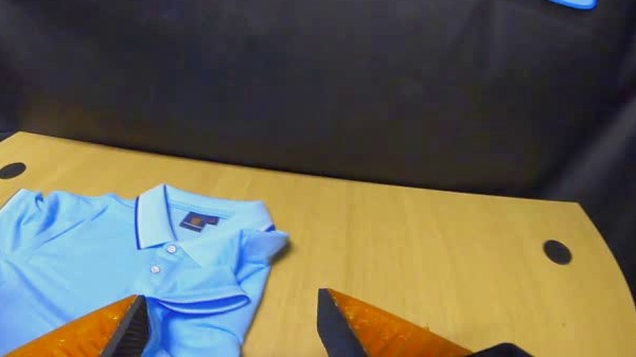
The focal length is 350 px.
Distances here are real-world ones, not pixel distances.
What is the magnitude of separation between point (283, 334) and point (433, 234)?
22.7 centimetres

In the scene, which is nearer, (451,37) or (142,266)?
(142,266)

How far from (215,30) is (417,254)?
15.08 inches

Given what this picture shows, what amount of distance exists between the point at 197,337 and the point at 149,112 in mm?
370

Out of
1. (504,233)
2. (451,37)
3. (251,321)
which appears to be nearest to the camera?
(251,321)

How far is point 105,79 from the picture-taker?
413 millimetres

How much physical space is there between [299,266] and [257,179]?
0.181 meters

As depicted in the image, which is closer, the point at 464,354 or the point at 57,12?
the point at 464,354

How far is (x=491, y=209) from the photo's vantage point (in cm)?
45.1

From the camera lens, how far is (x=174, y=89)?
420mm

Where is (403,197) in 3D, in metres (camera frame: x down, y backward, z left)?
(0.031, -0.462, -0.120)

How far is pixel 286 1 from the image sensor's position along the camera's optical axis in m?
0.340

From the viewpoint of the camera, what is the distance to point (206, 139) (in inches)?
18.50

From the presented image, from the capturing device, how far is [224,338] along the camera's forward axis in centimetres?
24.2

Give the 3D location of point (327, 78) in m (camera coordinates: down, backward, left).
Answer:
(-0.137, -0.400, -0.015)

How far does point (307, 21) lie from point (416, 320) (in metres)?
0.375

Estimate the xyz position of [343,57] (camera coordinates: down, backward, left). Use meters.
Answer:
(-0.160, -0.381, -0.037)

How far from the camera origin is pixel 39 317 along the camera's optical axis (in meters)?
0.209

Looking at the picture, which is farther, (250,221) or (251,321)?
(250,221)

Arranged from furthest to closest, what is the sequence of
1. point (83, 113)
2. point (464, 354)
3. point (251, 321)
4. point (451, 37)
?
point (83, 113) → point (451, 37) → point (251, 321) → point (464, 354)

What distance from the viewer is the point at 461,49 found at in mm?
363

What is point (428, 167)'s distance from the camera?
469 mm

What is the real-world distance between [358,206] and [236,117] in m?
0.211
